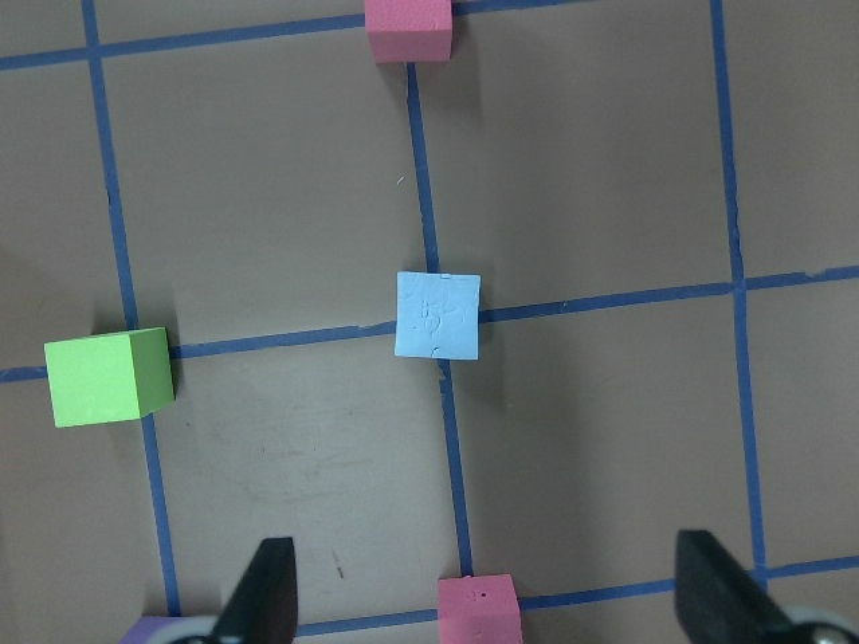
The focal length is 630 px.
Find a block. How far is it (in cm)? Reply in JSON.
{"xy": [112, 376], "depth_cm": 44.7}
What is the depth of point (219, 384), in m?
0.51
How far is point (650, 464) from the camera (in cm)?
52.4
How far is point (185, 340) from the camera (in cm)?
50.8
